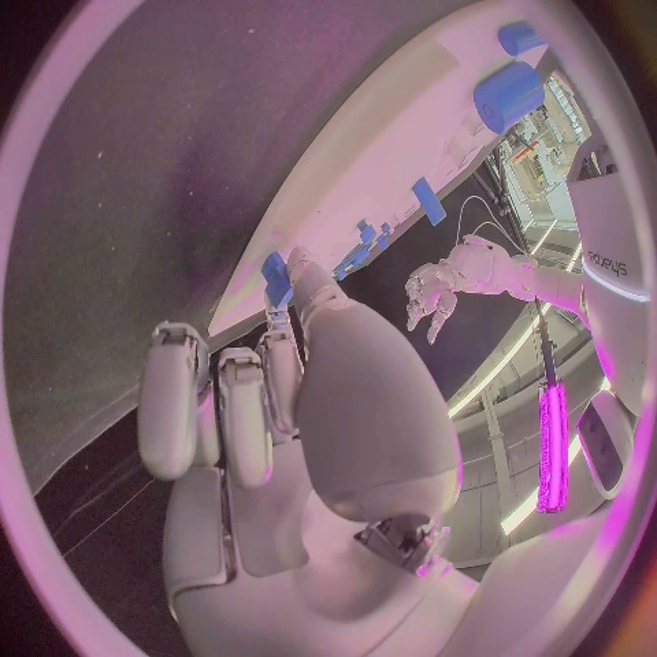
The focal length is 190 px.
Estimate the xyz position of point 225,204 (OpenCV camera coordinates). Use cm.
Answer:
(-3.8, -3.9, 6.1)

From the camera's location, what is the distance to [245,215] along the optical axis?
7.5 centimetres

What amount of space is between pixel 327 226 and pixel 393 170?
4.8cm

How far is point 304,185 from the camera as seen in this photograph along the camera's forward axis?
0.235 ft

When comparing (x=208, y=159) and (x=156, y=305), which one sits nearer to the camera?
(x=208, y=159)

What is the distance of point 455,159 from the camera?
0.143 meters

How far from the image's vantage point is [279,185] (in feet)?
0.241

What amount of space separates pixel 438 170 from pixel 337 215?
0.183m

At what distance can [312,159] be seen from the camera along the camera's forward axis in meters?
0.065

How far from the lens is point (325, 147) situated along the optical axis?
62mm

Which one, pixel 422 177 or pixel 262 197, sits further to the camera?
pixel 422 177

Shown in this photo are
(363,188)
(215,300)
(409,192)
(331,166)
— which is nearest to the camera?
(331,166)

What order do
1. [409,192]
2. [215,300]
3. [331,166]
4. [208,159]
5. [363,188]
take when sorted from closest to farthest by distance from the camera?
[208,159] < [331,166] < [363,188] < [215,300] < [409,192]

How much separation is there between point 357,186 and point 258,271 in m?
0.079

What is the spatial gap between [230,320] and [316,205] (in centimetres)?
13.2

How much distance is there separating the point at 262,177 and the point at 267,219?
22mm

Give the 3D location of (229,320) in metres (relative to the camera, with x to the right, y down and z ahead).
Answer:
(-0.089, -0.005, 0.164)

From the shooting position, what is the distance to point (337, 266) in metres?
0.305

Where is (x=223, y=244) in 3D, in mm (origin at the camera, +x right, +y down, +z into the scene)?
(-48, -33, 79)

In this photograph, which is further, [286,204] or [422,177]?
[422,177]

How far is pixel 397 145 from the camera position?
6.7 cm

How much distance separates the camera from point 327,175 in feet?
0.221
